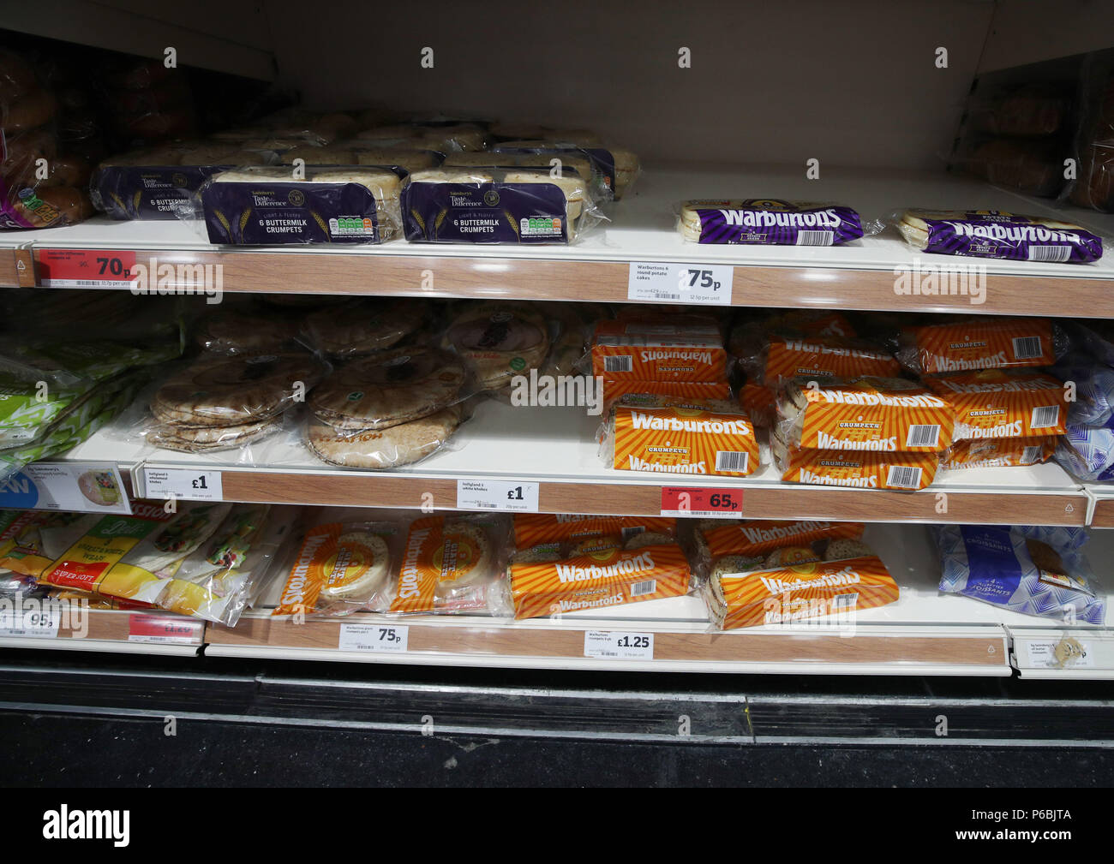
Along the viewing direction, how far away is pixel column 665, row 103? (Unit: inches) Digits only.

55.0

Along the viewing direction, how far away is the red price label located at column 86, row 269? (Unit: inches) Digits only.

37.2

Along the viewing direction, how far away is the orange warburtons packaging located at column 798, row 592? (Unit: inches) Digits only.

47.3

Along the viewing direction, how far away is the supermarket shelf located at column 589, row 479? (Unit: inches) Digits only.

42.1

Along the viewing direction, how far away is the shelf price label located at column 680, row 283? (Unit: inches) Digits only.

36.7

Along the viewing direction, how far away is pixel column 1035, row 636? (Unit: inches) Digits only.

47.1

